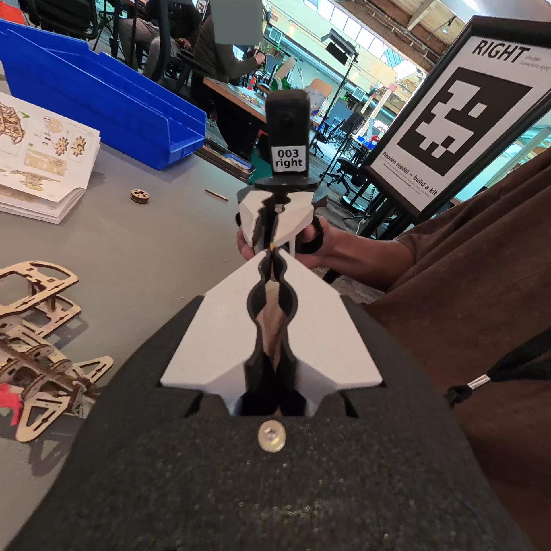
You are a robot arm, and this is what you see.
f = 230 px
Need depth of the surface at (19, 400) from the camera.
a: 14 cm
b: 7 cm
a

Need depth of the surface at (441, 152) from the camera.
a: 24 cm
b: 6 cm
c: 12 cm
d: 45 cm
d

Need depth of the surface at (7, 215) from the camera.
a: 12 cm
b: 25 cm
b

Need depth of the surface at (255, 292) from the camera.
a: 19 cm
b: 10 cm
b

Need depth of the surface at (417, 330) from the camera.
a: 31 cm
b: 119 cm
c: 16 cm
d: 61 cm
a

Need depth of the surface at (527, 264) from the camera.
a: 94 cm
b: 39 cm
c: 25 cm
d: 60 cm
c

